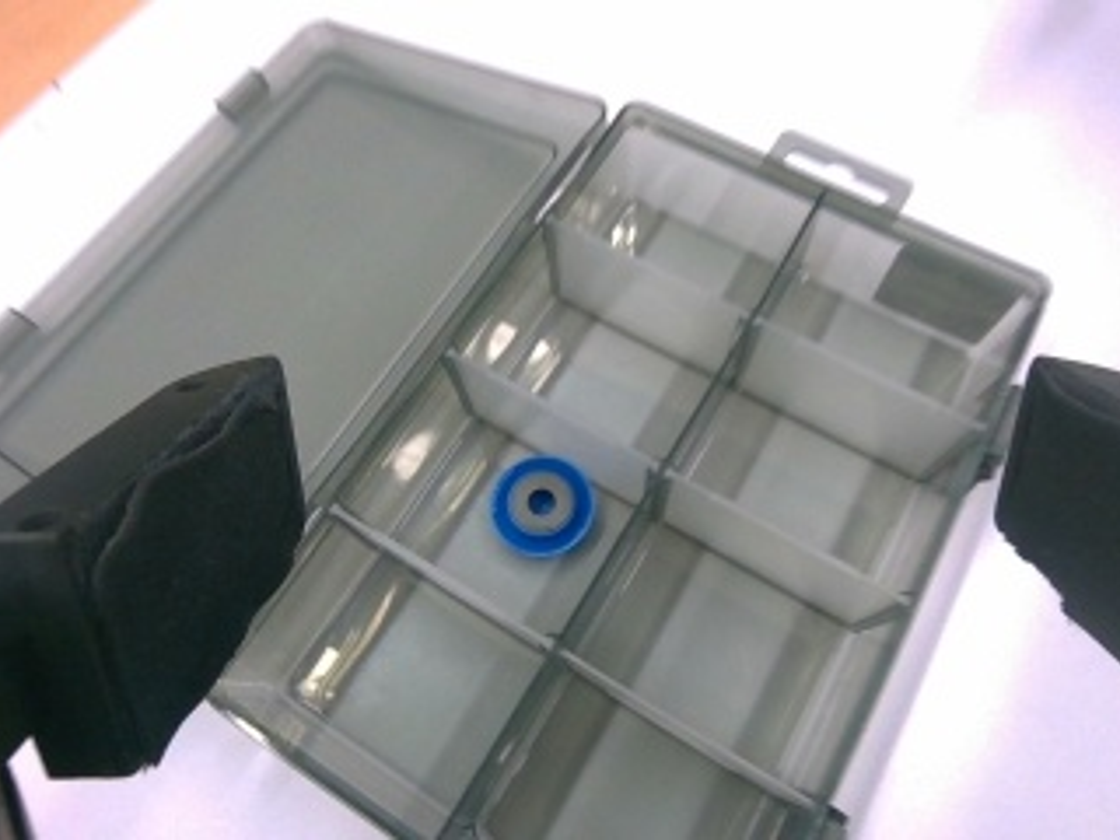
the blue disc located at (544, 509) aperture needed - 0.03 m.
